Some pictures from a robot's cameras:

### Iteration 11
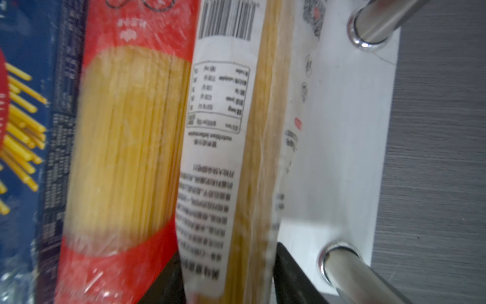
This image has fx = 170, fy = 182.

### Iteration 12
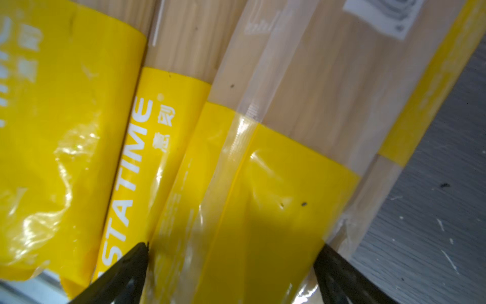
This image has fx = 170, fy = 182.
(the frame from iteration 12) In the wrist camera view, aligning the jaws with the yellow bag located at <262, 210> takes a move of 0.014 m right and 0.035 m up.
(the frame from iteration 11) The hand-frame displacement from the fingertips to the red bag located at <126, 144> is 0.060 m left, 0.047 m up and 0.029 m forward.
